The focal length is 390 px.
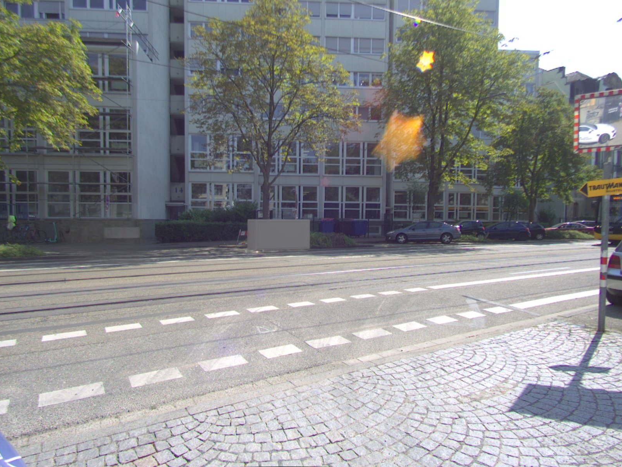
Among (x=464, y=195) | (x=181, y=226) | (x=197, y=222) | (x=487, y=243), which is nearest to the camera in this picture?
(x=181, y=226)

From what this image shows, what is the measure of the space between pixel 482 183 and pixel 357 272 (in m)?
28.1

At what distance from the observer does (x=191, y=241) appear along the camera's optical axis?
75.9ft

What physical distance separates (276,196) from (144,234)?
11783mm

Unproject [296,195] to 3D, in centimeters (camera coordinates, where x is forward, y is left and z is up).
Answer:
(3299, 130, 315)

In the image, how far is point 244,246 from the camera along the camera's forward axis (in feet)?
65.3

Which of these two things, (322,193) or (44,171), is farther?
(322,193)

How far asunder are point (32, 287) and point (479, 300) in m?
8.37

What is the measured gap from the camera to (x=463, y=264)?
13.0 m

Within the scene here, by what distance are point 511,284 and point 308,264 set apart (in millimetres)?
5594

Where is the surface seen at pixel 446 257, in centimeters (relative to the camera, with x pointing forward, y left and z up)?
(1552, -526, -89)

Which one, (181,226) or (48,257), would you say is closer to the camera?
(48,257)

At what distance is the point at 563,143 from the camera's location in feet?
101

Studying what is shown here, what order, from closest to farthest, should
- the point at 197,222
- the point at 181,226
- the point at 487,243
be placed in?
the point at 181,226 < the point at 197,222 < the point at 487,243

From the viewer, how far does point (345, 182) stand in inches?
1314

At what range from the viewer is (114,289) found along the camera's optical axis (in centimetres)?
722

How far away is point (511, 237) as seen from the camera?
3032 cm

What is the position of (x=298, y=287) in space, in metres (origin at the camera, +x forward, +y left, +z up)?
(7.80, 0.26, -1.06)

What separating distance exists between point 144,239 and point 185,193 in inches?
265

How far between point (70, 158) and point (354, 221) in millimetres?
19471

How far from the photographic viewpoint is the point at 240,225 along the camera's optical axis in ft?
80.3

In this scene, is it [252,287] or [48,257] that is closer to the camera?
[252,287]

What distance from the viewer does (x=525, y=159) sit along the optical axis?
105ft
